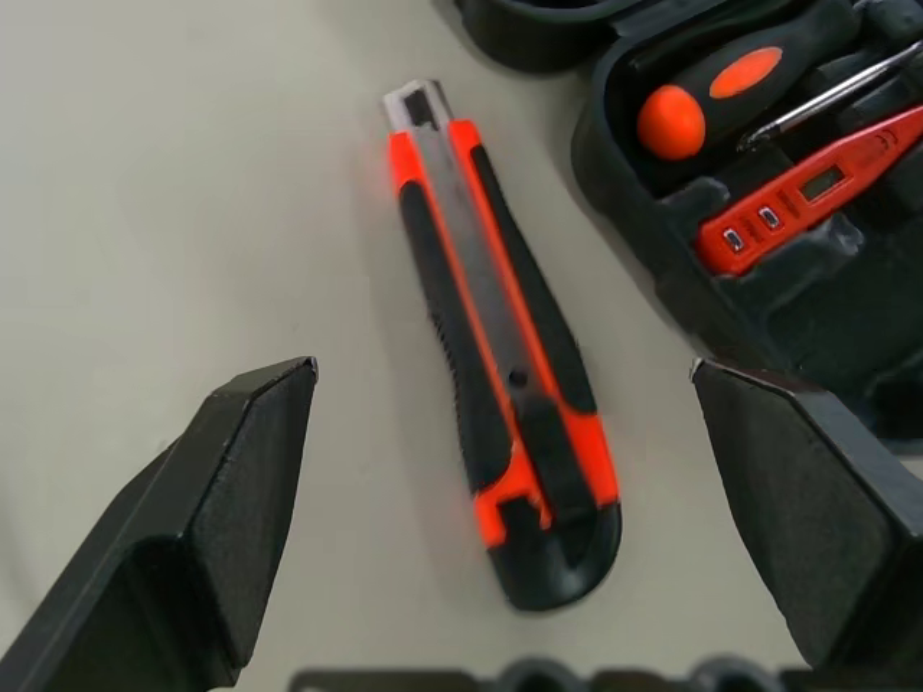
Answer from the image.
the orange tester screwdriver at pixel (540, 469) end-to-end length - 6 inches
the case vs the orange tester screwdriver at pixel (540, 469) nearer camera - the orange tester screwdriver
